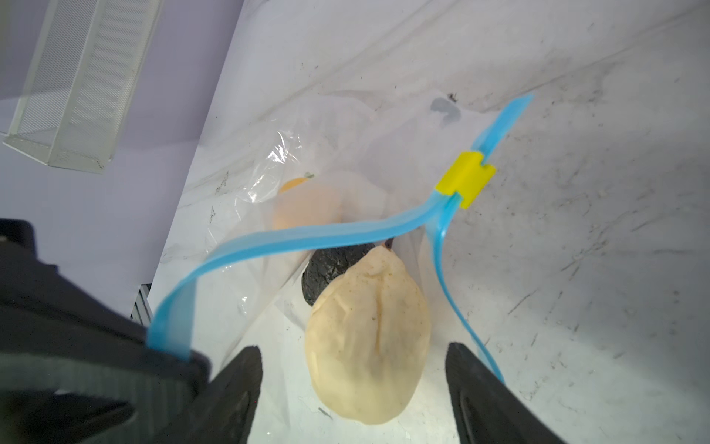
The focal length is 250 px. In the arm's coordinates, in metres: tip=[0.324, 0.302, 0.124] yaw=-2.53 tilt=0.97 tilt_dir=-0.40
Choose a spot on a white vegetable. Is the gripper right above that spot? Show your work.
White vegetable: at (368, 329)
Where the gripper would land: (394, 343)
Gap right in the image ≈ -0.010 m
Gap up in the image ≈ 0.006 m
Image right, in the arm's axes = (cos(yaw), sin(yaw)) = (cos(-2.53), sin(-2.53)) = (-0.819, -0.574)
Image up, in the arm's axes = (-sin(yaw), cos(yaw)) = (0.574, -0.819)
Move = gap right × image right + gap up × image up = -0.010 × (-0.819, -0.574) + 0.006 × (0.574, -0.819) = (0.012, 0.001) m
Goal = tip + move = (0.324, 0.302) + (0.012, 0.001) = (0.336, 0.303) m
Length of the move = √(0.012² + 0.001²) = 0.012 m
Lined up (within 0.02 m)? 0.012 < 0.02, so yes
